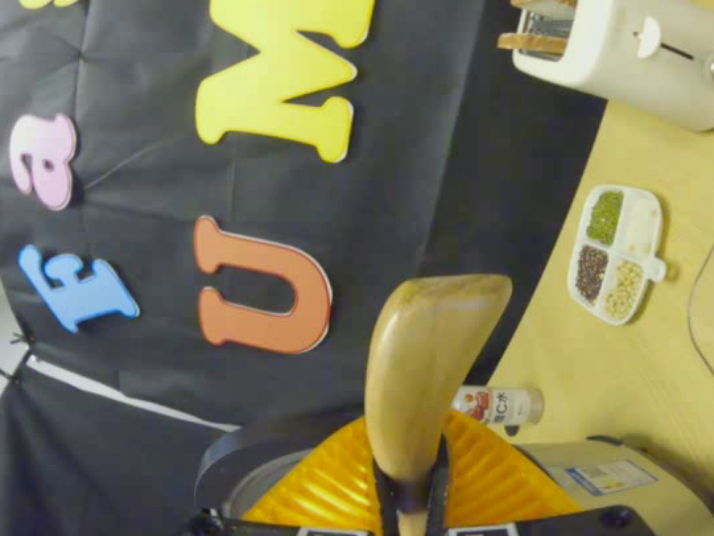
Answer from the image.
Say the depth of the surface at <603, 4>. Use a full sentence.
The z-distance from the camera to the surface at <603, 4> is 22.4 cm.

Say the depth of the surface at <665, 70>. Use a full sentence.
The z-distance from the camera to the surface at <665, 70> is 23.4 cm.

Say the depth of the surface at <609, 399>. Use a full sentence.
The z-distance from the camera to the surface at <609, 399> is 42.0 cm.

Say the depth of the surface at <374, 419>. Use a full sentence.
The z-distance from the camera to the surface at <374, 419> is 10.0 cm.

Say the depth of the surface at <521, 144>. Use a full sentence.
The z-distance from the camera to the surface at <521, 144> is 60.5 cm.

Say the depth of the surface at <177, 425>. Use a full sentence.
The z-distance from the camera to the surface at <177, 425> is 92.4 cm.

